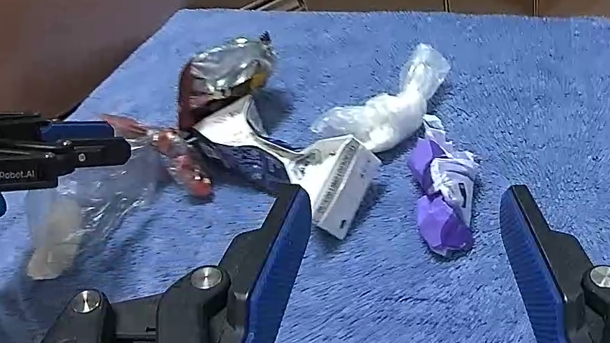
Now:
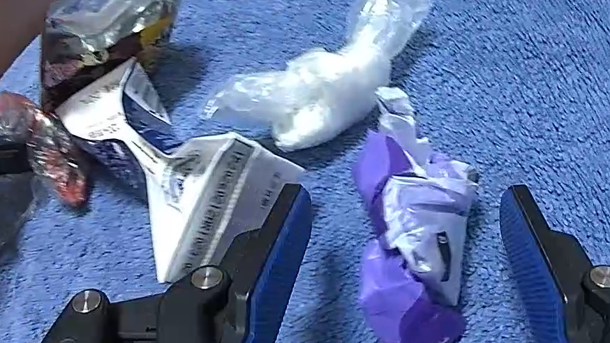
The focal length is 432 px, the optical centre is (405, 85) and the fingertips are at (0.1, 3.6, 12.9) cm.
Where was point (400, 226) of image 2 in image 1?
[440, 180]
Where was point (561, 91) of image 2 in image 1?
[529, 120]
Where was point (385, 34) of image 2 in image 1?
[423, 86]
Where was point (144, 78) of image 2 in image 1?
[254, 110]
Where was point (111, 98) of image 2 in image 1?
[236, 120]
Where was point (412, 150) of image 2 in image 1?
[444, 146]
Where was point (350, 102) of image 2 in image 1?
[405, 125]
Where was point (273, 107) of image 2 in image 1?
[359, 127]
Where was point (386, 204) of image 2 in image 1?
[432, 171]
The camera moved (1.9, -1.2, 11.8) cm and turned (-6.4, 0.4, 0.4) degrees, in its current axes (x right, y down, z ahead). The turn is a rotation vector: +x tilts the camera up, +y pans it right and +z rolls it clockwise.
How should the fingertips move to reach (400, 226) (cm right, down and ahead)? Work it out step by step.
Same point in image 1: (440, 180)
Lens distortion: small
With the camera's turn undone = (440, 180) rotated by (6.4, -0.4, -0.4) degrees = (437, 130)
Shift in y = 130 − 226 = -96 px
Pixels from centre = 130 − 85 = 45 px
Depth = (focal length × move down − pixels from centre × move ahead) ÷ shift = (432 × (-1.2) − 45 × 11.8) ÷ (-96) = (-518.4 − 531) ÷ (-96) = -1049.4 ÷ (-96) = 10.9 cm
Right of the camera = (x − centre x) × depth ÷ focal length = (400 − 405) × 10.9 ÷ 432 = -0.1 cm
Down from the camera = (y − centre y) × depth ÷ focal length = (226 − 85) × 10.9 ÷ 432 = 3.6 cm
From the fingertips = (right, down, depth) − fingertips = (-0.1, 3.6, 10.9) − (0.1, 3.6, 12.9) = (-0.2, 0.0, -2.0) cm
Would closing now pinch that exact spot? yes
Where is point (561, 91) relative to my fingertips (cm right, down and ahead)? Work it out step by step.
Same point in image 1: (529, 120)
Lens distortion: small
With the camera's turn undone = (529, 120) rotated by (6.4, -0.4, -0.4) degrees = (525, 71)
Shift in x = 525 − 561 = -36 px
Pixels from centre = 525 − 405 = 120 px
Depth = (focal length × move right − pixels from centre × move ahead) ÷ shift = (432 × 1.9 − 120 × 11.8) ÷ (-36) = (820.8 − 1416) ÷ (-36) = -595.2 ÷ (-36) = 16.5 cm
Right of the camera ≈ 6.3 cm
Down from the camera ≈ 0.2 cm
From the fingertips = (right, down, depth) − fingertips = (6.3, 0.2, 16.5) − (0.1, 3.6, 12.9) = (6.2, -3.4, 3.6) cm
Would closing now pinch that exact spot? no
